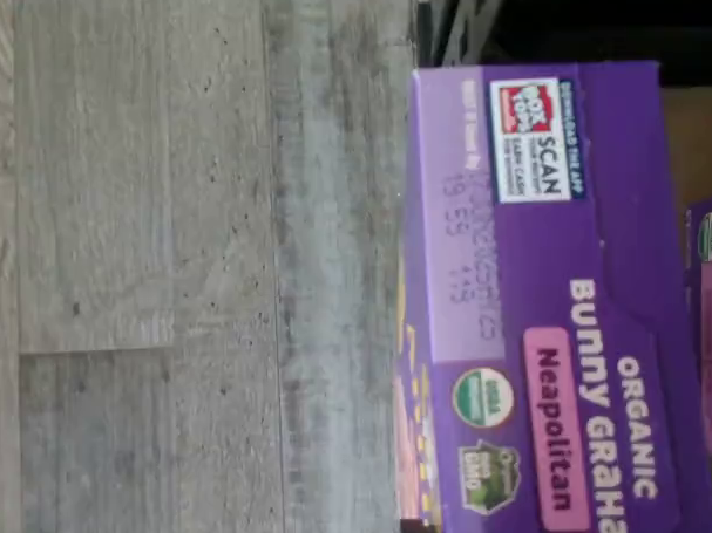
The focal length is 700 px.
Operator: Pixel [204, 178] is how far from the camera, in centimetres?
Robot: About 40.5 cm from the camera.
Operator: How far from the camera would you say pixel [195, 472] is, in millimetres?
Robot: Looks like 390 mm.
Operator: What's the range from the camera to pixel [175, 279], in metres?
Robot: About 0.400 m from the camera.
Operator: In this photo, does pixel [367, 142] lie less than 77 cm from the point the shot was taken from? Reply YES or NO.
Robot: YES.
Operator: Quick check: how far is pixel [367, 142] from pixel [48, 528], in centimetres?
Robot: Estimated: 27.6 cm.
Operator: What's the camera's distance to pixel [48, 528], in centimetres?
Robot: Maybe 38.8 cm.
